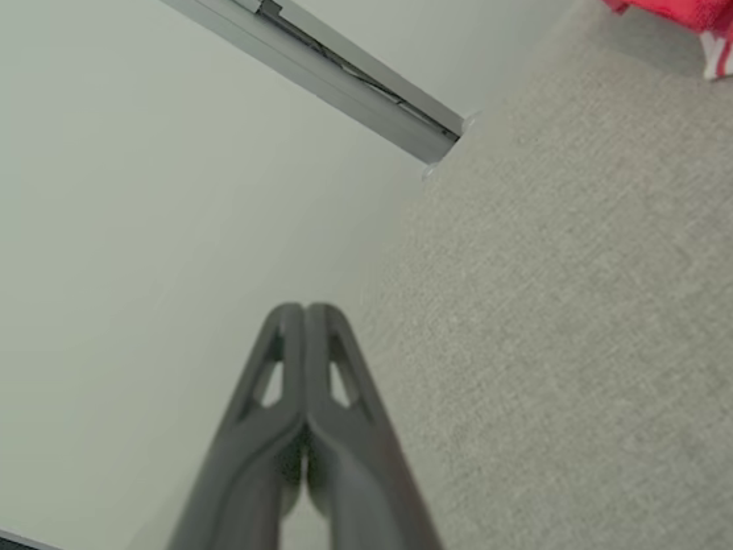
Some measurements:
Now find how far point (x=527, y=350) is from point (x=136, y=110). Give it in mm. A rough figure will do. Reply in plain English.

572mm

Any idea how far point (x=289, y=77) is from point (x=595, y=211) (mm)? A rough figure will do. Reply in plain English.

About 489mm, straight-line.

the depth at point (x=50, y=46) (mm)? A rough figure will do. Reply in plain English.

Maybe 639mm.

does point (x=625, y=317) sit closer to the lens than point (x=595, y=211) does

Yes.

